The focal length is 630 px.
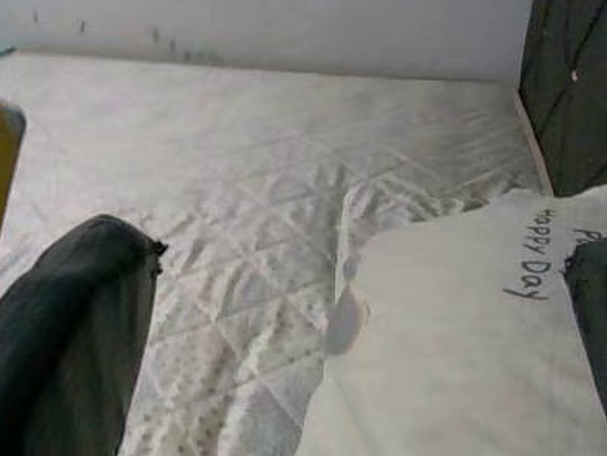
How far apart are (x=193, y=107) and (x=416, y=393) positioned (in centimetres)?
92.7

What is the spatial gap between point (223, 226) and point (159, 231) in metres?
0.086

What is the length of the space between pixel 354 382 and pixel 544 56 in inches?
32.97

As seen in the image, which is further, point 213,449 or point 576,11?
point 576,11

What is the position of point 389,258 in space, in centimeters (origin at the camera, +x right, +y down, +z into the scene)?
(8.3, 3.0, 60.6)

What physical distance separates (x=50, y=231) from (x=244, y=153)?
34.2 cm

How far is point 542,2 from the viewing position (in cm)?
113.8

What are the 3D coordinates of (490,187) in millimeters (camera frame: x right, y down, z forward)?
(289, -61, 971)

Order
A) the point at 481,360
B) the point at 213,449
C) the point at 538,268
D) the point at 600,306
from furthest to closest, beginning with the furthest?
the point at 213,449 → the point at 538,268 → the point at 481,360 → the point at 600,306

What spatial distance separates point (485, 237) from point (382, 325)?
13.7 cm

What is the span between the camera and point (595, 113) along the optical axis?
31.03 inches

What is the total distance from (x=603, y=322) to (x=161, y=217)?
844 mm

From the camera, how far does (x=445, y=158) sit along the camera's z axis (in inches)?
41.30

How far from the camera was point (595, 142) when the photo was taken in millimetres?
777

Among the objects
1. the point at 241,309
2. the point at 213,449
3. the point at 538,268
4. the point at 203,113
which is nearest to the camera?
the point at 538,268

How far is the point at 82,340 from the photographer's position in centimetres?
7.2

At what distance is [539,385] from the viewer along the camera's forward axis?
0.400 m

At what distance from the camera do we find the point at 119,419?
0.087m

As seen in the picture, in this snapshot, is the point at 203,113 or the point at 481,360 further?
the point at 203,113

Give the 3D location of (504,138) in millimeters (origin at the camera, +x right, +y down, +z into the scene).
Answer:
(357, -158, 1114)

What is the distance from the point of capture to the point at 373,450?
16.00 inches

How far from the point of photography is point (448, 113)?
1199 millimetres

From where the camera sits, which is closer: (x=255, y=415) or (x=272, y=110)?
(x=255, y=415)
